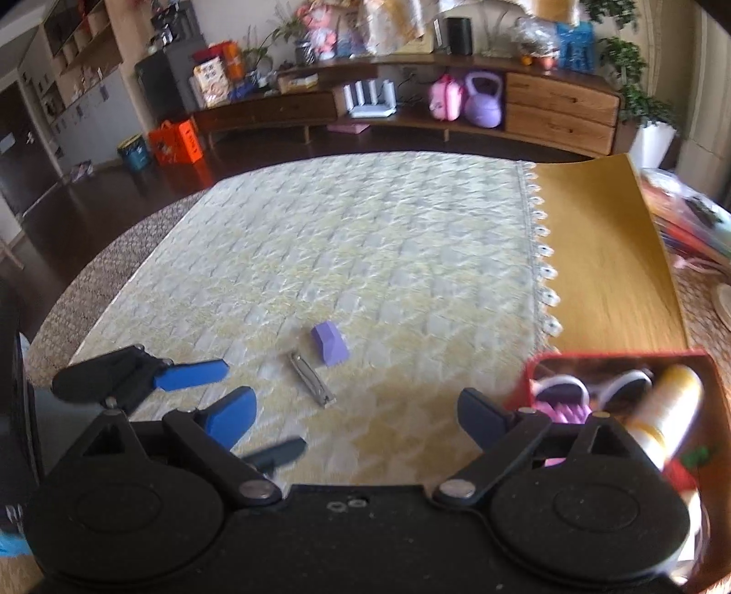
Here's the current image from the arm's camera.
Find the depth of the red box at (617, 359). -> It's 0.179 m away.
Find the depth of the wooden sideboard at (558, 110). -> It's 1.075 m away.
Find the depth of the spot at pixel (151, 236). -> It's 0.499 m away.
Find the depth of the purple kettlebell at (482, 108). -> It's 1.249 m away.
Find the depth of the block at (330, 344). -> It's 0.280 m away.
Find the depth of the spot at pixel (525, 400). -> It's 0.179 m away.
